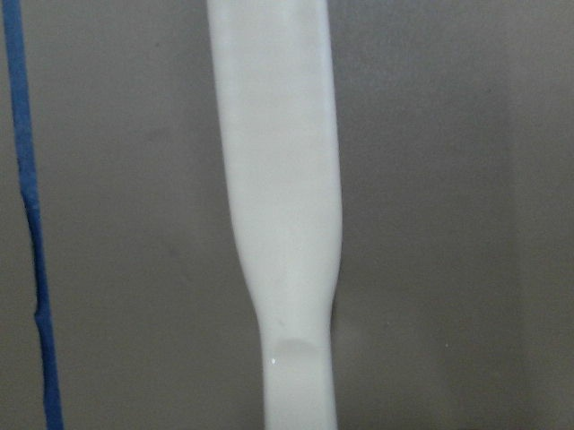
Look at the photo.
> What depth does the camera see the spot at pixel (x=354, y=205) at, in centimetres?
~19.4 cm
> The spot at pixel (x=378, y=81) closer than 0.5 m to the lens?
Yep
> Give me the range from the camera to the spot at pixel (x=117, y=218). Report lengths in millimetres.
~207 mm
